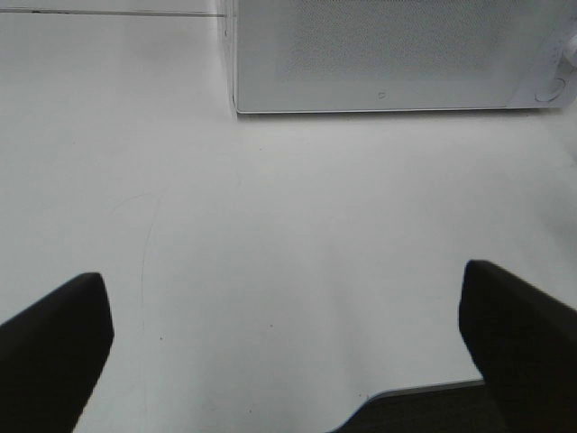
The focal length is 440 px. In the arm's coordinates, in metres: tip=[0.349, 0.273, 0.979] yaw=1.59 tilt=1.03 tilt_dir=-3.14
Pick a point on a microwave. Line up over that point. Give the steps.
Microwave: at (388, 54)
Spot straight below the gripper: below the picture
Error right in the picture: about 0.120 m
Error up in the picture: about 0.379 m
Picture right, in the arm's axes = (cos(yaw), sin(yaw)) = (cos(1.59), sin(1.59)) = (-0.019, 1.000)
Picture up, in the arm's axes = (-sin(yaw), cos(yaw)) = (-1.000, -0.019)
Move = error right * picture right + error up * picture up = 0.120 * (-0.019, 1.000) + 0.379 * (-1.000, -0.019) = (-0.381, 0.113) m
Target = tip + move = (0.349, 0.273) + (-0.381, 0.113) = (-0.032, 0.386) m
Length of the move = sqrt((-0.381)^2 + 0.113^2) = 0.397 m
Lined up before moving (within 0.02 m)? 0.397 >= 0.02, so no
